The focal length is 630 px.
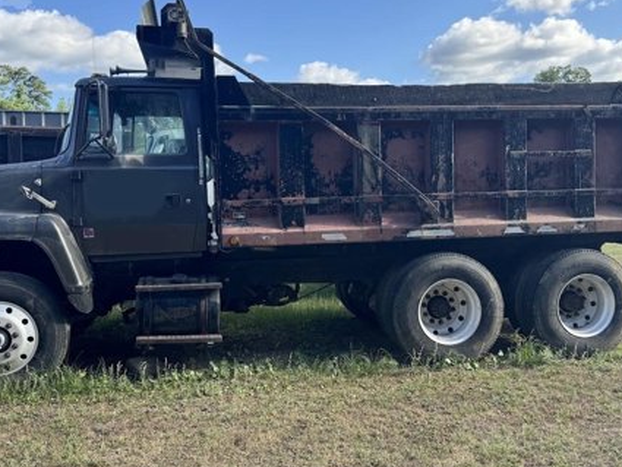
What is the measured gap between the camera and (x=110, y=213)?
17.5 ft

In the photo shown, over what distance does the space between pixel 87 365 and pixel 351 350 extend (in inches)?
97.3

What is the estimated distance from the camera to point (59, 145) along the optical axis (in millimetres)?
5989

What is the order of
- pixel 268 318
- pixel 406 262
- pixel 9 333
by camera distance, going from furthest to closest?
pixel 268 318 → pixel 406 262 → pixel 9 333

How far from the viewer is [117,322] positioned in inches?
297

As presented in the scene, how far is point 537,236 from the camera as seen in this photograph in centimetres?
604

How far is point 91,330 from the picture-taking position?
719 centimetres

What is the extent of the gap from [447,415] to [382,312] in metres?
1.43

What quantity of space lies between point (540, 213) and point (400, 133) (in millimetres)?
1536

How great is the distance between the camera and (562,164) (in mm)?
5960

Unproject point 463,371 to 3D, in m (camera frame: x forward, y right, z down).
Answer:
(5.52, 1.32, 1.19)

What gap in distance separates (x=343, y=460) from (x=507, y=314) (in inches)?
128

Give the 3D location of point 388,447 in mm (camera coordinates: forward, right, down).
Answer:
(3976, 485, 1336)

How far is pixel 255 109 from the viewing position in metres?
5.44

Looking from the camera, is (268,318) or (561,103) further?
(268,318)

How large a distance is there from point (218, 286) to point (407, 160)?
2029 mm

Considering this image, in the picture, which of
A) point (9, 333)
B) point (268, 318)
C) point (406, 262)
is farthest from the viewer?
point (268, 318)

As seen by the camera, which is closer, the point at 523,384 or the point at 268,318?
the point at 523,384

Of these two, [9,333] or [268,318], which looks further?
[268,318]

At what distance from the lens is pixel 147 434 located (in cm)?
425

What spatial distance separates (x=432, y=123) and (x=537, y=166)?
1.12 metres

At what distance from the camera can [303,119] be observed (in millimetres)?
5525

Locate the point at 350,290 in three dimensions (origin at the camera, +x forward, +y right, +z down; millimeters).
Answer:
(6998, 436, 629)
